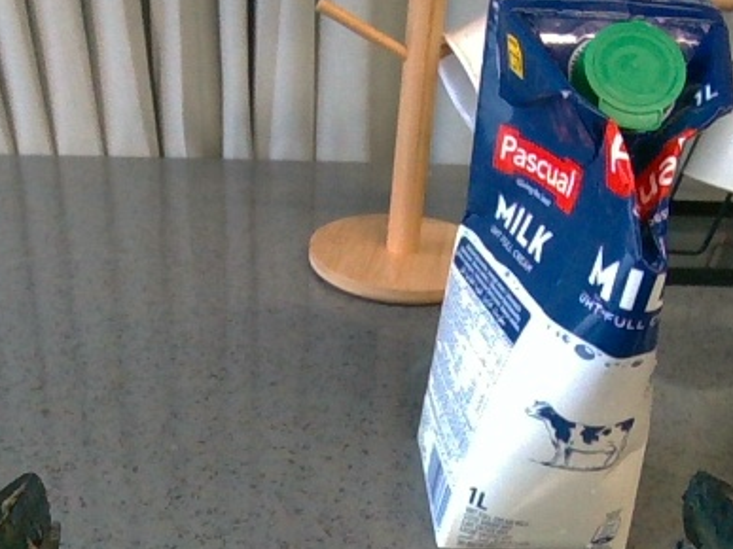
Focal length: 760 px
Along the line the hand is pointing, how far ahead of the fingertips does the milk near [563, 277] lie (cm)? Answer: 13.2 centimeters forward.
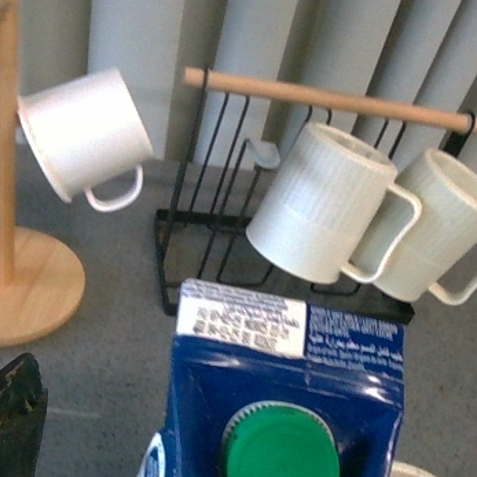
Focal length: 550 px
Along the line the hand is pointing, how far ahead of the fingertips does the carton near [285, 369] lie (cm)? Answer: 3.7 centimeters forward.
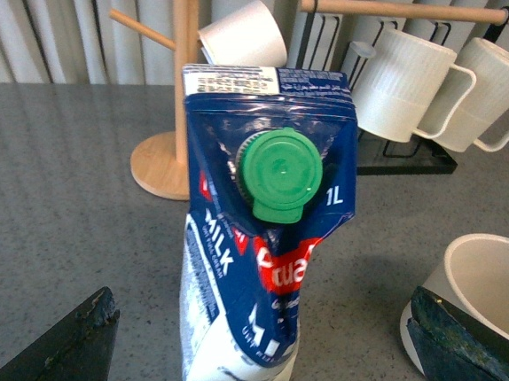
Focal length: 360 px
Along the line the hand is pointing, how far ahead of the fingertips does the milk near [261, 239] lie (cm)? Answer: 2.3 centimeters forward.
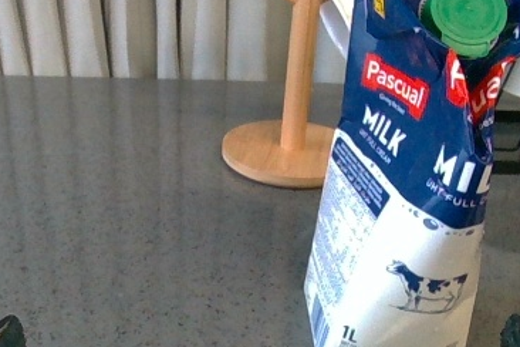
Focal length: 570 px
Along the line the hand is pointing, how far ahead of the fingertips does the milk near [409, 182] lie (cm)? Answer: 13.0 centimeters forward.
